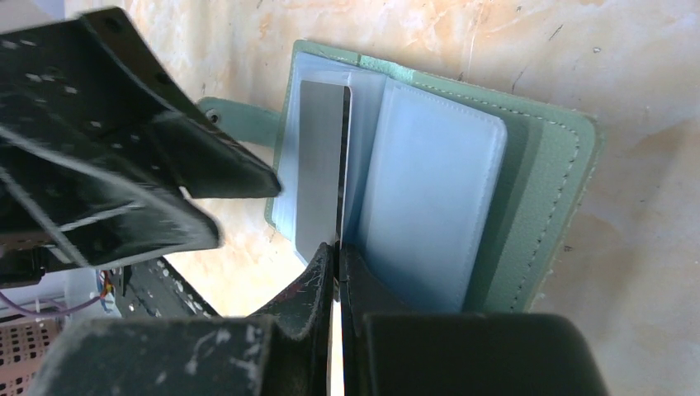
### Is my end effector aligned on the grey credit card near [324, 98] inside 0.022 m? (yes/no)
No.

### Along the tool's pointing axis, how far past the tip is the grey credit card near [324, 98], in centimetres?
4.4 cm.

